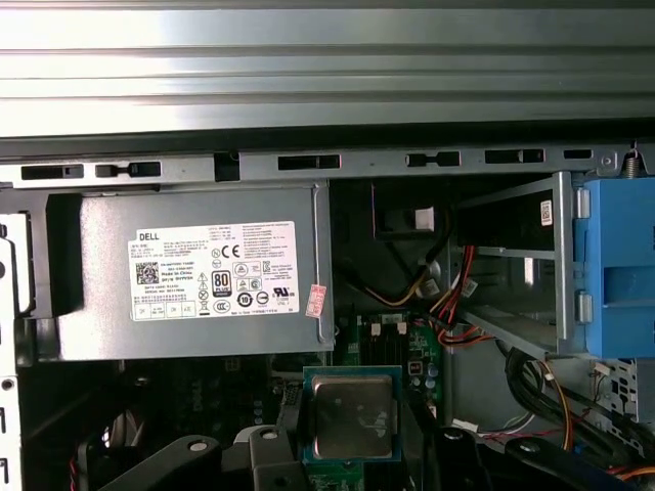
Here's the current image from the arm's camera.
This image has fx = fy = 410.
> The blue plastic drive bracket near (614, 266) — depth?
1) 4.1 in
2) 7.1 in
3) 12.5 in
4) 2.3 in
2
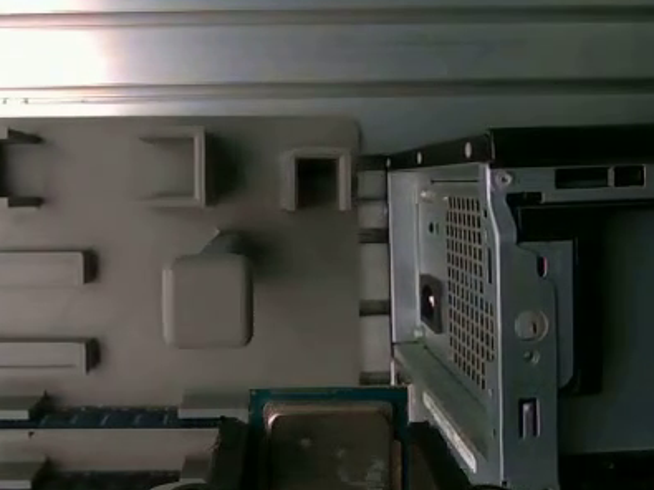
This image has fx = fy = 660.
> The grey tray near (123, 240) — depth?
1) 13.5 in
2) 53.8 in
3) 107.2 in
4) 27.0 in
1
